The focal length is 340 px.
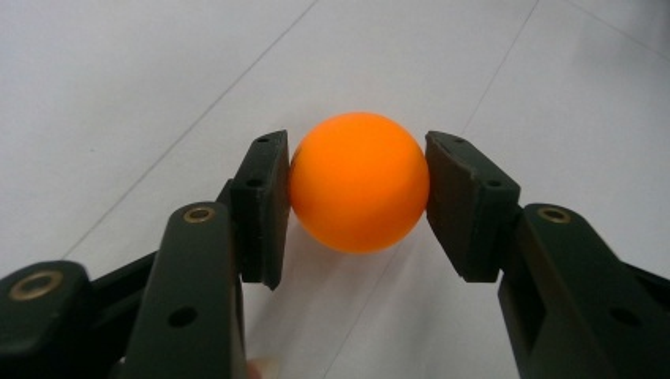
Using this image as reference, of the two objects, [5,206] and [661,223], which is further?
[661,223]

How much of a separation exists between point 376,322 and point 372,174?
0.212 feet

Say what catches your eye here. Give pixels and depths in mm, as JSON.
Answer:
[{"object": "orange ball", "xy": [359, 182], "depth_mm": 77}]

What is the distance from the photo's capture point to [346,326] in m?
0.12

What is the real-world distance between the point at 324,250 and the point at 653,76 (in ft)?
0.66

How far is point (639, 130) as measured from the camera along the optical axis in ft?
0.55

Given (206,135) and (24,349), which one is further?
(206,135)

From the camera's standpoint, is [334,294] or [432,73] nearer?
[334,294]

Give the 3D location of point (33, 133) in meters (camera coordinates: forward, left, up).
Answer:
(0.123, 0.109, 0.020)

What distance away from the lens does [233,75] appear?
0.14 m

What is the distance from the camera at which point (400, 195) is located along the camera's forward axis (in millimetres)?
79

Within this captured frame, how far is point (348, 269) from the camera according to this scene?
123 mm

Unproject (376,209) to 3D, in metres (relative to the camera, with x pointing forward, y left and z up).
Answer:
(0.078, -0.009, -0.004)

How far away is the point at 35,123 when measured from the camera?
0.12m

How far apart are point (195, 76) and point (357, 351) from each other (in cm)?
12.3

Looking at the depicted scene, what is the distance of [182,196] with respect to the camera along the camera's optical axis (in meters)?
0.12

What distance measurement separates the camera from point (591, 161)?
0.16m

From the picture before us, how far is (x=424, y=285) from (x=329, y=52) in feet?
0.35
